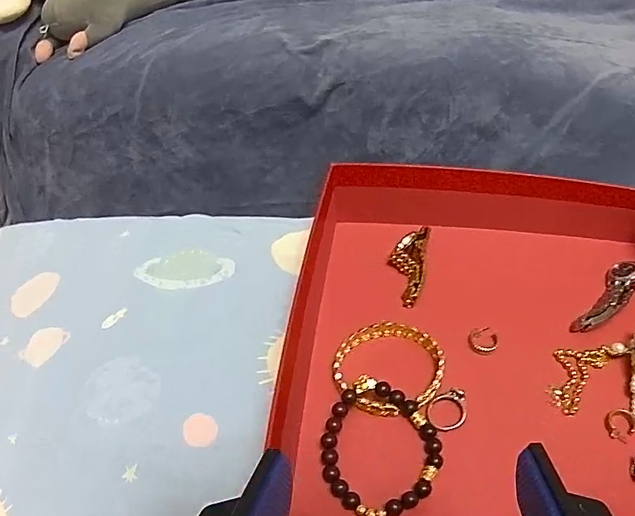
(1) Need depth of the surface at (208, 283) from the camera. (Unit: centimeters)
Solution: about 32 centimeters
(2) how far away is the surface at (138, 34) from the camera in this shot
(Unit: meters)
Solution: about 0.86 meters
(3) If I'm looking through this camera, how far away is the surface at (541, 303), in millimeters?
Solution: about 280 millimeters
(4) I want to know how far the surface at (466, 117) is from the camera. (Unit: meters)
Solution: about 0.71 meters
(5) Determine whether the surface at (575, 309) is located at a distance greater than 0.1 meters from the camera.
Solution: yes
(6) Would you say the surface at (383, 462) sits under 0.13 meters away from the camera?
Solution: no
